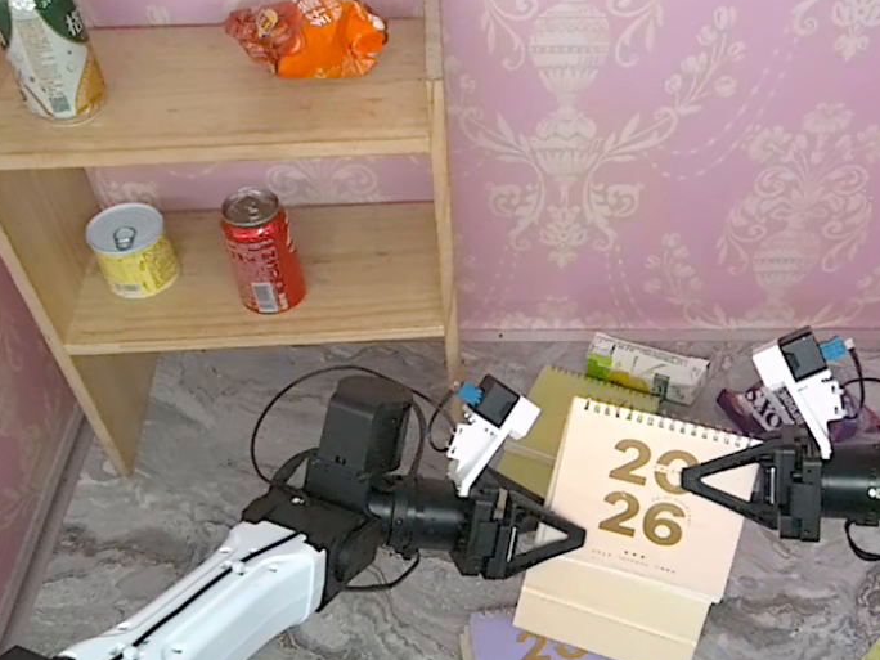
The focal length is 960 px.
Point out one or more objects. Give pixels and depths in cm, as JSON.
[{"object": "green and white can", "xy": [31, 5], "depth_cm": 71.2}, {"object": "red soda can", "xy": [265, 247], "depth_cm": 88.3}, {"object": "wooden two-tier shelf", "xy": [171, 98], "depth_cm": 82.1}, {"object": "orange snack bag", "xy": [336, 34], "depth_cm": 78.2}, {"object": "yellow tin can", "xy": [131, 243], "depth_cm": 93.8}]
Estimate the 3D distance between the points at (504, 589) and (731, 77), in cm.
58.0
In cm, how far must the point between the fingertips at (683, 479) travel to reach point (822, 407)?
11.7
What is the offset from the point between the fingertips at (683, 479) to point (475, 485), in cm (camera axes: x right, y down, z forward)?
-16.2, 0.4, -1.0
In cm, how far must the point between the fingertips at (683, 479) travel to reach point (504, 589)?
32.3
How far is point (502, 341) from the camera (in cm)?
124.4
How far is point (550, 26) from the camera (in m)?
0.942
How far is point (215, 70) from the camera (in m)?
0.853
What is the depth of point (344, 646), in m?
0.959
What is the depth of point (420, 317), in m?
0.950
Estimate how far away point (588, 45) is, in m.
0.958
